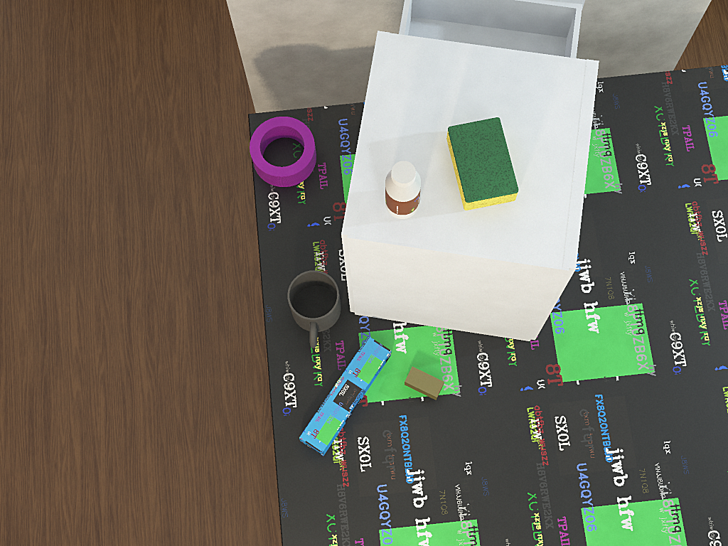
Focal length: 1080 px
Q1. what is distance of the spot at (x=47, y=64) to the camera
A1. 2.86m

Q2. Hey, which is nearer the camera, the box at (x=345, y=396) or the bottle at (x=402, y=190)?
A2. the bottle

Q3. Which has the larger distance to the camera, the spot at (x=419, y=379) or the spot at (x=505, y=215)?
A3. the spot at (x=419, y=379)

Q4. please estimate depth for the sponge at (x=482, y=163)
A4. 1.41m

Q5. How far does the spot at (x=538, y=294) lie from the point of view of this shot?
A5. 1.52m

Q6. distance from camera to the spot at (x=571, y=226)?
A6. 1.41m

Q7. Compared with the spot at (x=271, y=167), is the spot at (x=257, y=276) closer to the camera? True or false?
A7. false

